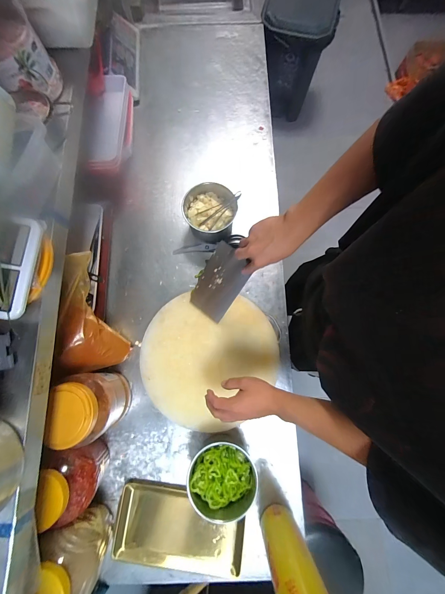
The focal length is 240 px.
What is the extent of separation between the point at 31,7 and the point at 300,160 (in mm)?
1628

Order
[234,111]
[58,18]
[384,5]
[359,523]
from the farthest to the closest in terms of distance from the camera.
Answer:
[384,5] > [359,523] > [234,111] > [58,18]

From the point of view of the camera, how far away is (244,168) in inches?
32.17

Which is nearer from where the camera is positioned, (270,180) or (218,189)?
(218,189)

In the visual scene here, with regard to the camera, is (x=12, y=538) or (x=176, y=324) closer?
(x=12, y=538)

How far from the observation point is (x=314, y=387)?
0.703 m

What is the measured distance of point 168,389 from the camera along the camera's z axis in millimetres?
640

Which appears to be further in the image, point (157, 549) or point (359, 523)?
point (359, 523)

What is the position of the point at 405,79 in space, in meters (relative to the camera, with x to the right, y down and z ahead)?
(1.229, -1.455, 1.636)

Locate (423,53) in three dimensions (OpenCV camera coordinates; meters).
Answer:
(1.379, -1.673, 1.680)

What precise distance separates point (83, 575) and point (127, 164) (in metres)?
1.018

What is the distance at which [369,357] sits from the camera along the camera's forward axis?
1.106 ft

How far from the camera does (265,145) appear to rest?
0.814 meters

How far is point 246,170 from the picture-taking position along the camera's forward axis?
0.822 metres

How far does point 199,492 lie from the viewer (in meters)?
0.545

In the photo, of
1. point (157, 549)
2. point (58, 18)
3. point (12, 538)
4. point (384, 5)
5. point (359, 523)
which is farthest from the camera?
point (384, 5)

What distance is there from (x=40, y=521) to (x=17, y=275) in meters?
0.453

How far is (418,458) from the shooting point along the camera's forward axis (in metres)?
0.246

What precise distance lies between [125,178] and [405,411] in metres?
0.857

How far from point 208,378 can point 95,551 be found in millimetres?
421

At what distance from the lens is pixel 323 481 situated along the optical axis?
1.347 metres

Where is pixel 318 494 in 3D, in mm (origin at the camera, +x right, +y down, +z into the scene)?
(510, 1046, 1293)

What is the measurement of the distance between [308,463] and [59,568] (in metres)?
1.281
